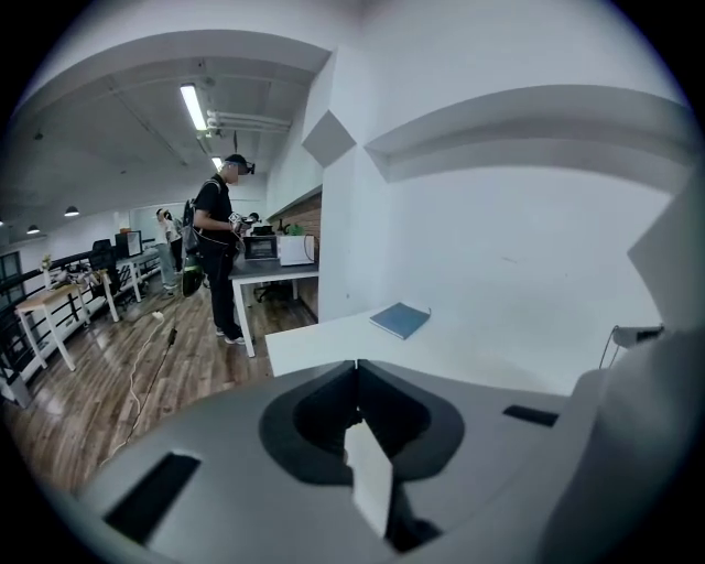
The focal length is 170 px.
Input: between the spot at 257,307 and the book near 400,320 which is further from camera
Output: spot at 257,307
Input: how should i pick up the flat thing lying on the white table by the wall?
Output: grip it by an edge and lift
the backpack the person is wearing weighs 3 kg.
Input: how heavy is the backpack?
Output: the backpack weighs 3 kg.
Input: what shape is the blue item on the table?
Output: flat and rectangular
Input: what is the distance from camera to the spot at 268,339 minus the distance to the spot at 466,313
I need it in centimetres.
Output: -8.6
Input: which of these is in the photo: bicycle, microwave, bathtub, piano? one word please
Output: microwave
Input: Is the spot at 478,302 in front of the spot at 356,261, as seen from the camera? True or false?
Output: True.
